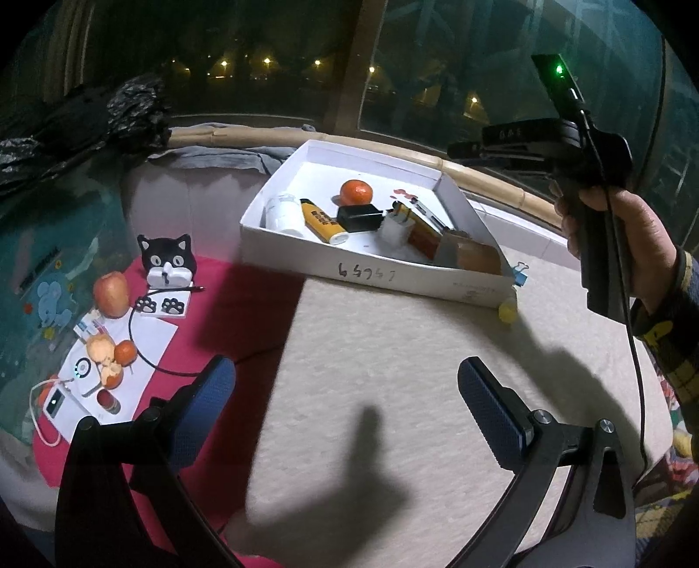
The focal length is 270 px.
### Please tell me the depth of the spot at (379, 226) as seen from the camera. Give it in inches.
11.5 in.

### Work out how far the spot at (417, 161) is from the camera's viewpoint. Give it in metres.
0.433 m.

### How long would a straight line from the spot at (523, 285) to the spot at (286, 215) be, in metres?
0.281 m.

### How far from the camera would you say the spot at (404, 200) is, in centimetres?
38.2 cm.

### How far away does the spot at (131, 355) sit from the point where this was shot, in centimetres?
33.4 cm.

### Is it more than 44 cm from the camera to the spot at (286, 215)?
No.

